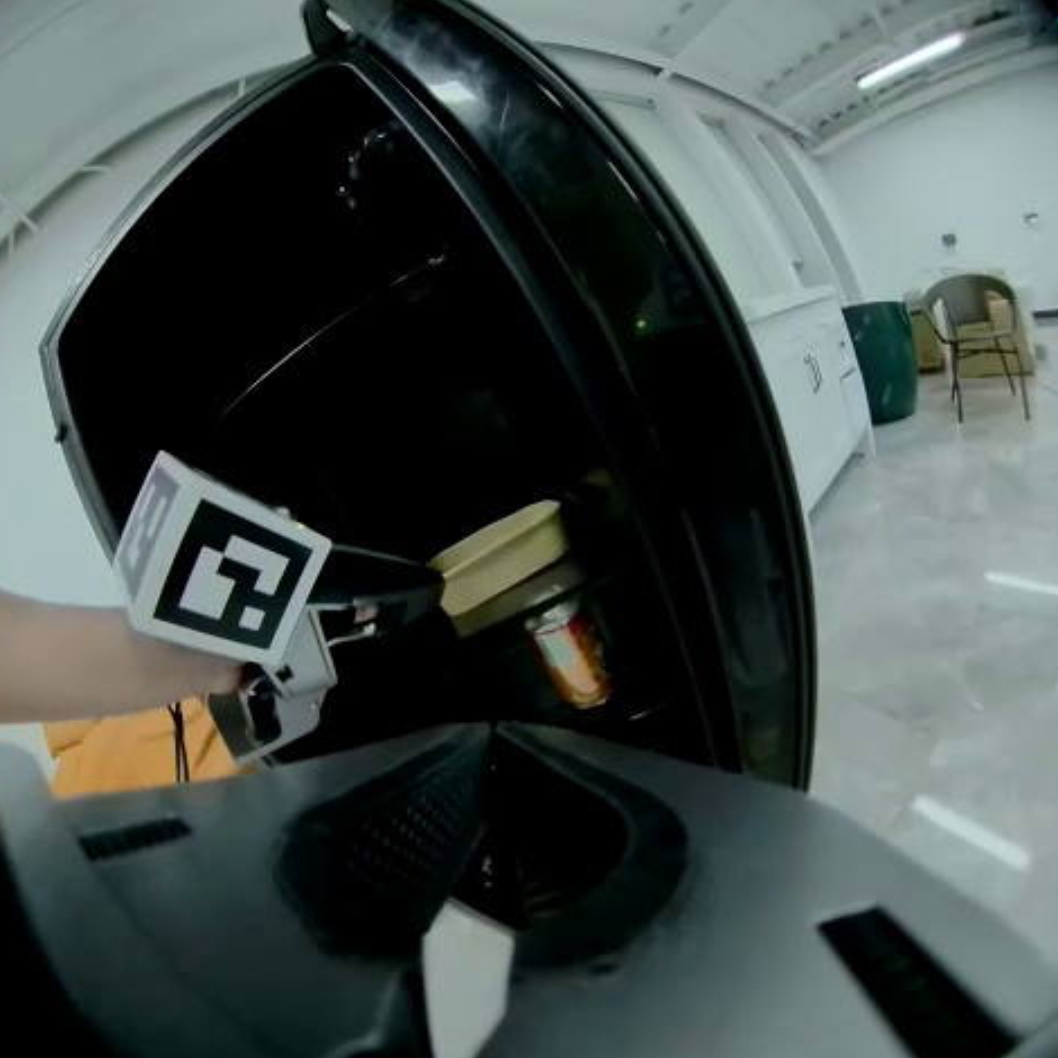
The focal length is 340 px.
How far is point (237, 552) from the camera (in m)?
0.123
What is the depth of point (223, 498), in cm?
11.5
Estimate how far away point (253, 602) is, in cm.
13.2
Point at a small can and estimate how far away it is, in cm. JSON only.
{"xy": [561, 631], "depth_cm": 29.3}
